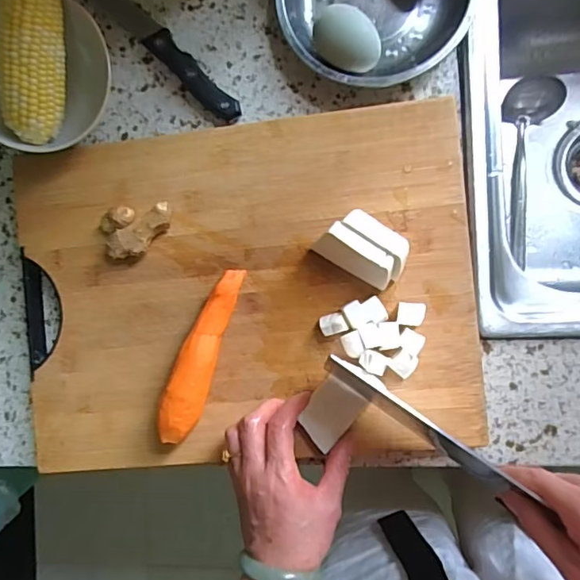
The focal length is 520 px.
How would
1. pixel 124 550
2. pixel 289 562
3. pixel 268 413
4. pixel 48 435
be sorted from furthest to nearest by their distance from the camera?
1. pixel 124 550
2. pixel 48 435
3. pixel 268 413
4. pixel 289 562

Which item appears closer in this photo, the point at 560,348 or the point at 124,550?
the point at 560,348

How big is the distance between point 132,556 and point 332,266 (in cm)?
117.2

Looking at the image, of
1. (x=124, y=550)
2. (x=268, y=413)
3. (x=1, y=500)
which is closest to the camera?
(x=268, y=413)

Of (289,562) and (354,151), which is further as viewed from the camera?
(354,151)

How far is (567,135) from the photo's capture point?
665 mm

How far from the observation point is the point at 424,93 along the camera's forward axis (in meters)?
0.475

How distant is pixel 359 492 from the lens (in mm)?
869

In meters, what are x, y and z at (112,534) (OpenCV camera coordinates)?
(-0.448, 0.616, 1.282)

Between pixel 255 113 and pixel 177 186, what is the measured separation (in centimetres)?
10.1

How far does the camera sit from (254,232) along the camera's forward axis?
0.457m

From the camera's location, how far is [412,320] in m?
0.428

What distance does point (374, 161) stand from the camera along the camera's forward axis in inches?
17.79

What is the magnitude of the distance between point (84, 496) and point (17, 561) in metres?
0.263

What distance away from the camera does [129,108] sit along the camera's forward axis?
50.2 centimetres

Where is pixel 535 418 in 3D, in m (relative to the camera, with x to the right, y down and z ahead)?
(0.211, 0.111, 0.450)

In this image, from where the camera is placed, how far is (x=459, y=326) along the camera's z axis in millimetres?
438

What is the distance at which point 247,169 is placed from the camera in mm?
460

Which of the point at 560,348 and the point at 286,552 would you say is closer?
the point at 286,552

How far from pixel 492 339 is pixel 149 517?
1.114 metres

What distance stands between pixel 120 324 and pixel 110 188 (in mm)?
123

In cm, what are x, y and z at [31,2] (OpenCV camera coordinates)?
(-20.2, -22.3, 41.4)

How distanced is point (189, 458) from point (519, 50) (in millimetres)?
615
